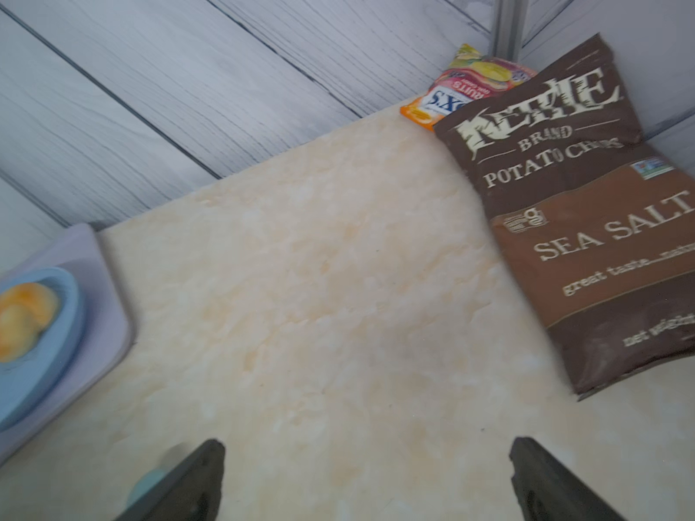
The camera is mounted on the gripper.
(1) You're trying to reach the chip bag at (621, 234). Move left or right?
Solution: right
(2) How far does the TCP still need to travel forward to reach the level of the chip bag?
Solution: 141 millimetres
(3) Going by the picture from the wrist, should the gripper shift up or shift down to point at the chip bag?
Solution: up
